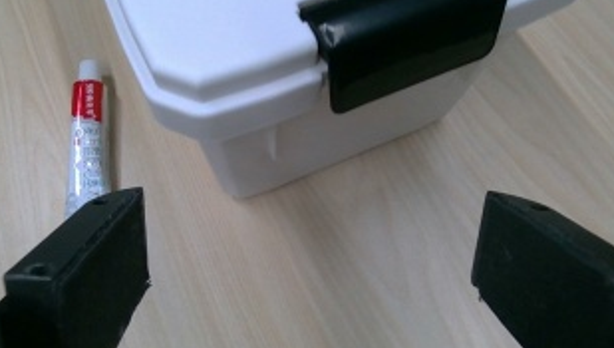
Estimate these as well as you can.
Q: Along the viewing direction, how far away is pixel <132, 283>, in inches?
A: 3.4
Q: I want to know how far pixel <408, 68> is from the camera. Report lengths in inches.
A: 6.0
Q: Could you estimate how far pixel <152, 289> is from the camera, in inches?
A: 9.5
